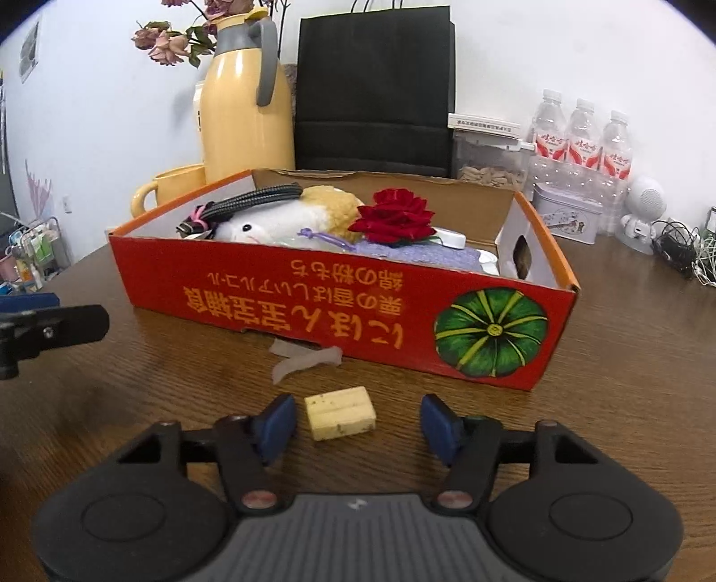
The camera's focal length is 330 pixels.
<question>A robot ignoring depth compares the image sizes of the small yellow block @ (341, 413) and the plush toy. Would it underestimate or overestimate the true size of the plush toy relative to the small yellow block @ (341, 413)?</question>
<answer>underestimate</answer>
<question>Cropping away the lower part of the picture bit by bit, which of the small yellow block @ (341, 413) or the plush toy is the last to remain?</question>
<answer>the plush toy</answer>
